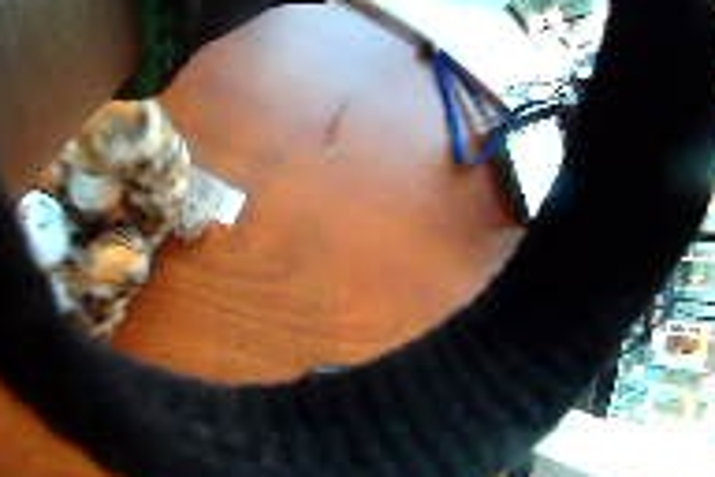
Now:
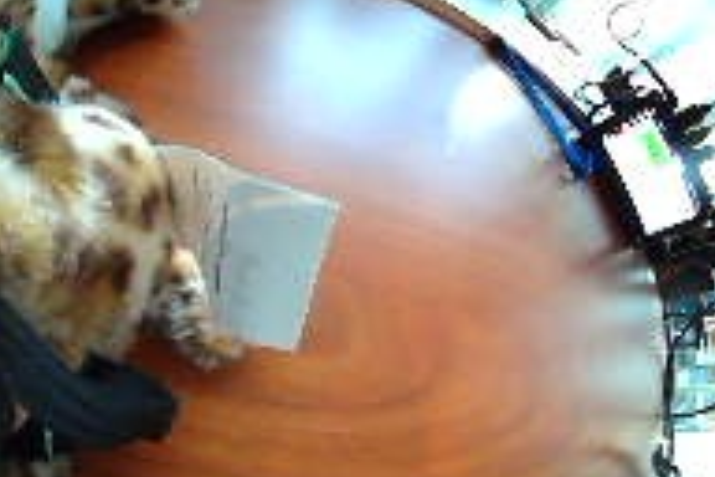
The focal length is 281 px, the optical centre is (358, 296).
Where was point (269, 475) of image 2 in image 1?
[201, 305]
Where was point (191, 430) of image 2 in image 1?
[166, 281]
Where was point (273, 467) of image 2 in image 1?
[203, 301]
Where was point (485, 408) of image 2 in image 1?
[328, 291]
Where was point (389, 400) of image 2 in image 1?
[264, 275]
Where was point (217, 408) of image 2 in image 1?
[179, 270]
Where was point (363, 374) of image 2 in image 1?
[250, 260]
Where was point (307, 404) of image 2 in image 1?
[221, 271]
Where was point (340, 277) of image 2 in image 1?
[243, 210]
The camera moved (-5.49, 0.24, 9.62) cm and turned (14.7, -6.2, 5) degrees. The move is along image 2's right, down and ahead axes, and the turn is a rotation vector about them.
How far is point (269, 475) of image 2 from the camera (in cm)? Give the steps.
Same point in image 1: (201, 305)
Lens distortion: too large to triangulate
Depth by eye ≈ 7.6 cm
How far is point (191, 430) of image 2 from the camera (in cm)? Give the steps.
Same point in image 1: (166, 281)
Lens distortion: too large to triangulate
Depth by eye ≈ 7.0 cm
